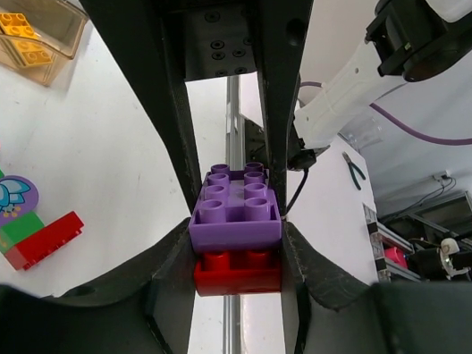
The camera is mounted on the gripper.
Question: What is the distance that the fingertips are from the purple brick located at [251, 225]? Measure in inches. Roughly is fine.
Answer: approx 1 inch

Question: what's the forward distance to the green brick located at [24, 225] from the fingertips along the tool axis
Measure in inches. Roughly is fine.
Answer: About 4 inches, forward only.

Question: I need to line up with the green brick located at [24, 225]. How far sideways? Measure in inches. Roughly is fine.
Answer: Probably 8 inches to the left.

